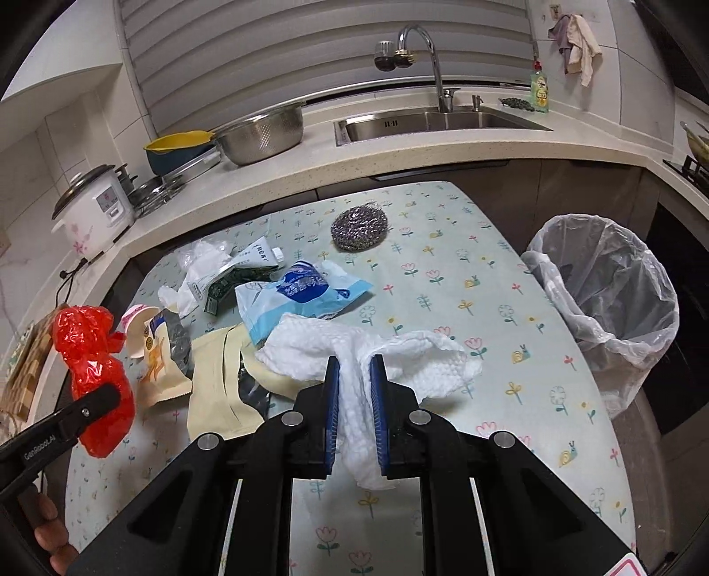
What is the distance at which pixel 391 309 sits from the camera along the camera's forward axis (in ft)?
0.887

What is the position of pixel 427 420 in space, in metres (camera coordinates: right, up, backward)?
(0.021, -0.036, -0.073)

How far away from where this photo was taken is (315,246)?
1.252 ft

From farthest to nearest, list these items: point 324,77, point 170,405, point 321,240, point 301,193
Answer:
point 324,77 > point 301,193 > point 321,240 > point 170,405

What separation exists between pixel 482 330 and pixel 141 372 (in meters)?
0.422

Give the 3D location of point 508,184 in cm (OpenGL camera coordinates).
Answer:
(33.4, 25.1, -50.1)

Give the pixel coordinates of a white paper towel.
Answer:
(368,355)

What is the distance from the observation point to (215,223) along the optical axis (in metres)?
0.510

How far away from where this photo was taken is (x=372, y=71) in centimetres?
76.1

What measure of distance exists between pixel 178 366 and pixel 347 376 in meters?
0.207

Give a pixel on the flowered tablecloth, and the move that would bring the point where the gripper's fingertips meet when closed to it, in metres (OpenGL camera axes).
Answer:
[443,275], offset (0.094, 0.061, -0.160)

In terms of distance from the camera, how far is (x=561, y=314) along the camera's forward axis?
22.3 centimetres

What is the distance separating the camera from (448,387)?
156mm

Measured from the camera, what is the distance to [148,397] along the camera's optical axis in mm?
220

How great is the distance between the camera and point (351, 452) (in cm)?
9.8

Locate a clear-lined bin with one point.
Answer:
[612,293]

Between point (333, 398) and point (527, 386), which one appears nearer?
point (333, 398)

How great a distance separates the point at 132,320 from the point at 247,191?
1.021ft

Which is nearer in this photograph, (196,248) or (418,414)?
(418,414)

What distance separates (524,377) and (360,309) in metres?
0.171
